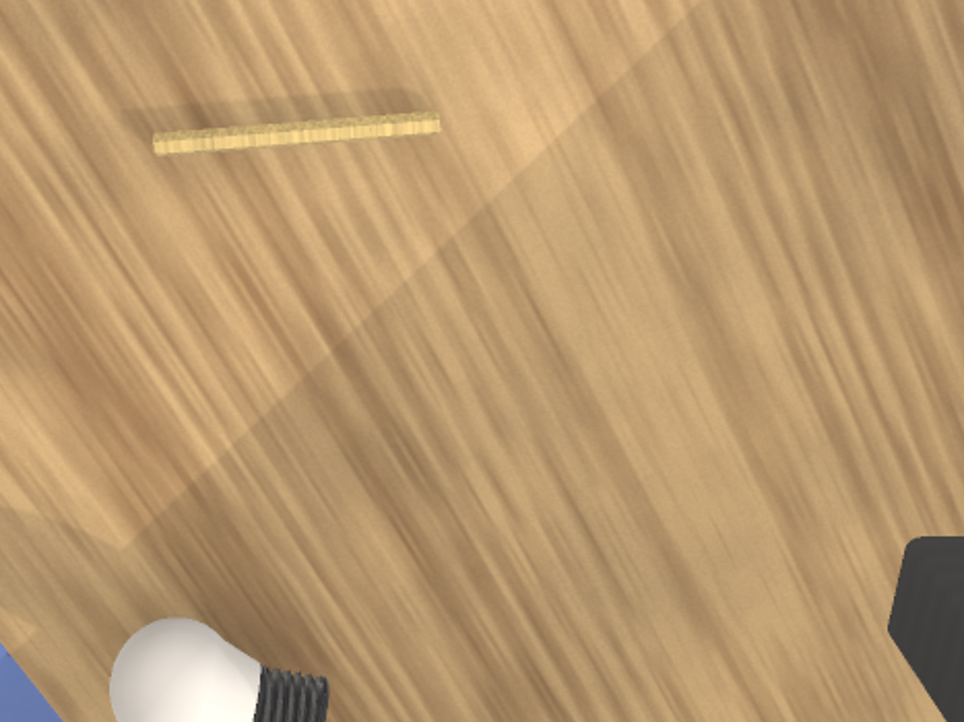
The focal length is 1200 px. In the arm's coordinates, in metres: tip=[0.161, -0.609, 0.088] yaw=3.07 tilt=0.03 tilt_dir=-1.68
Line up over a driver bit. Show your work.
Driver bit: at (296, 133)
Spot straight below the gripper: (349, 163)
Error right in the image ≈ -0.012 m
Error up in the image ≈ 0.008 m
Image right, in the arm's axes = (cos(yaw), sin(yaw)) = (cos(3.07), sin(3.07)) = (-0.997, 0.072)
Image up, in the arm's axes = (-sin(yaw), cos(yaw)) = (-0.072, -0.997)
Move = error right · image right + error up · image up = -0.012 · (-0.997, 0.072) + 0.008 · (-0.072, -0.997) = (0.011, -0.009) m
Goal = tip + move = (0.161, -0.609) + (0.011, -0.009) = (0.172, -0.618) m
Length of the move = √(0.011² + (-0.009)²) = 0.014 m
Lined up before moving (within 0.02 m)? 0.014 < 0.02, so yes
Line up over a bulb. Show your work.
Bulb: at (205, 681)
Spot straight below the gripper: (349, 163)
Error right in the image ≈ -0.034 m
Error up in the image ≈ -0.117 m
Image right, in the arm's axes = (cos(yaw), sin(yaw)) = (cos(3.07), sin(3.07)) = (-0.997, 0.072)
Image up, in the arm's axes = (-sin(yaw), cos(yaw)) = (-0.072, -0.997)
Move = error right · image right + error up · image up = -0.034 · (-0.997, 0.072) + (-0.117) · (-0.072, -0.997) = (0.042, 0.114) m
Goal = tip + move = (0.161, -0.609) + (0.042, 0.114) = (0.203, -0.495) m
Length of the move = √(0.042² + 0.114²) = 0.121 m
Lined up before moving (within 0.02 m)? 0.121 ≥ 0.02, so no
